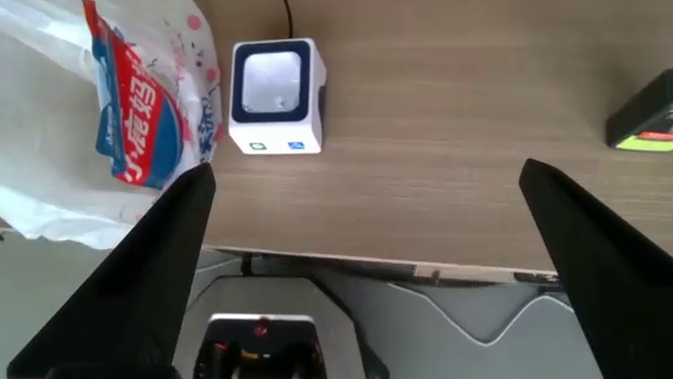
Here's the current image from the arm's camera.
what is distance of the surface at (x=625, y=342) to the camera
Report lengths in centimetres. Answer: 7.8
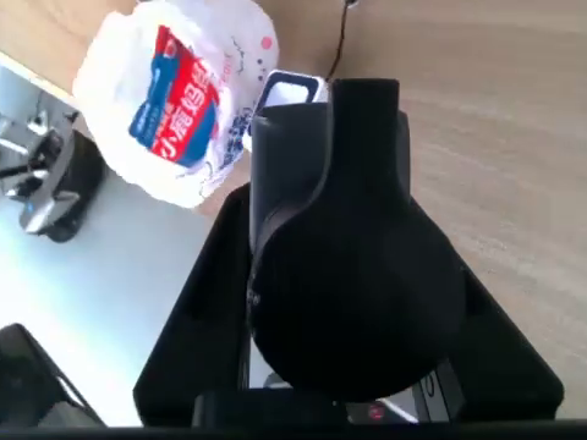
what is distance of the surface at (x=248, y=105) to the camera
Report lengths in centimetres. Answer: 56.6
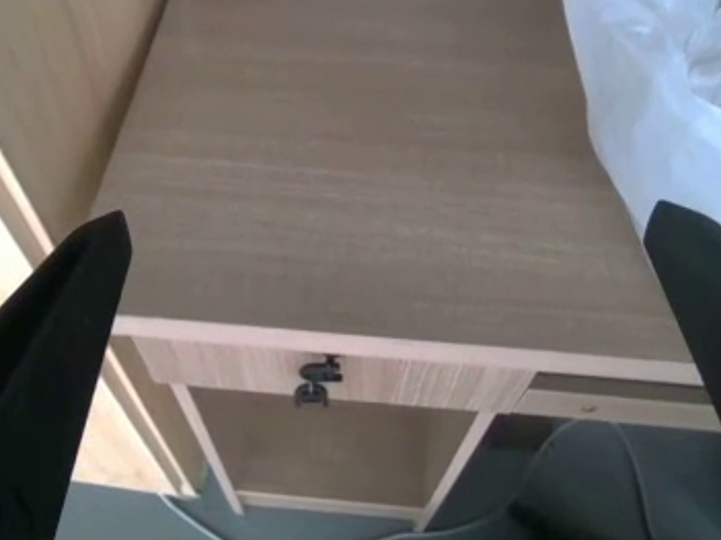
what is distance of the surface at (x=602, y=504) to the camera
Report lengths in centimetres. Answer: 105.4
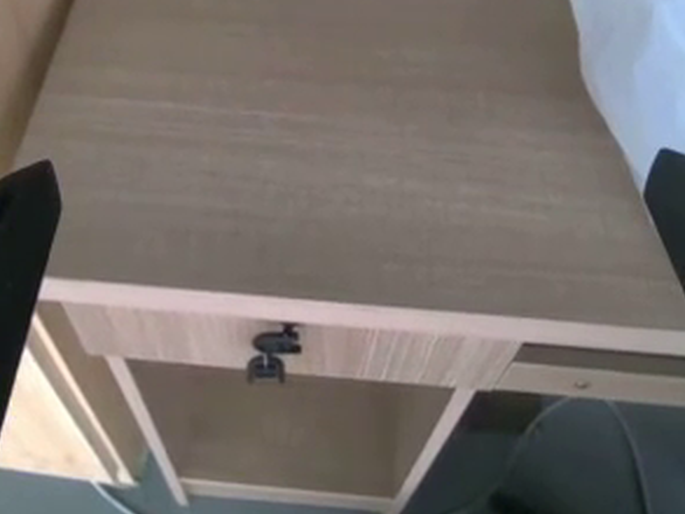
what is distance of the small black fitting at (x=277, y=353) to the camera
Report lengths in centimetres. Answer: 45.0
